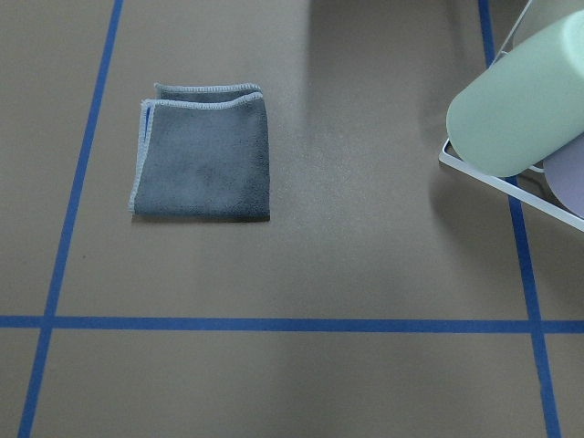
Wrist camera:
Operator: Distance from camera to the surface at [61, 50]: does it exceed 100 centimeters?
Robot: Nope
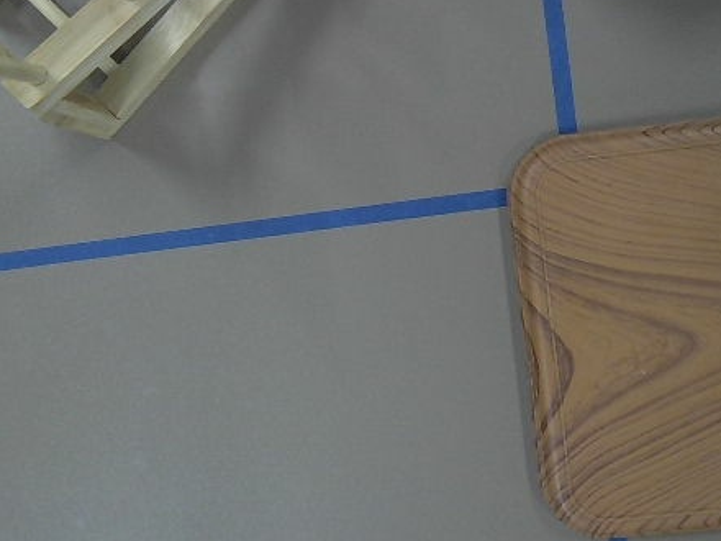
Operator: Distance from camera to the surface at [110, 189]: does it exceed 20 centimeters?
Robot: Yep
